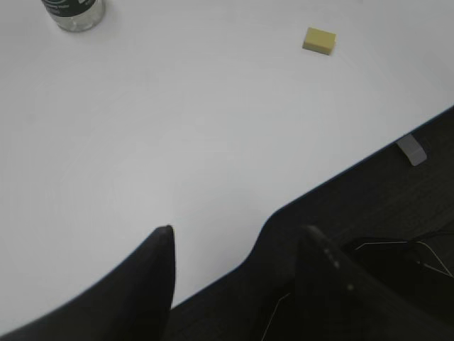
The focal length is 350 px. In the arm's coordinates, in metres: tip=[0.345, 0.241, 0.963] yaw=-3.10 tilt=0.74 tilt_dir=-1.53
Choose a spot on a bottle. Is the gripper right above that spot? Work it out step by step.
Bottle: at (76, 15)
Spot straight below the gripper: (227, 276)
Offset right in the picture: about -0.164 m
Offset up in the picture: about 0.260 m
Picture right, in the arm's axes = (cos(yaw), sin(yaw)) = (cos(-3.10), sin(-3.10)) = (-0.999, -0.042)
Picture up, in the arm's axes = (-sin(yaw), cos(yaw)) = (0.042, -0.999)
Move = offset right * picture right + offset up * picture up = -0.164 * (-0.999, -0.042) + 0.260 * (0.042, -0.999) = (0.175, -0.253) m
New position = tip + move = (0.345, 0.241) + (0.175, -0.253) = (0.520, -0.012) m
Length of the move = sqrt(0.175^2 + (-0.253)^2) = 0.308 m
Lined up (within 0.02 m)? 0.308 >= 0.02, so no
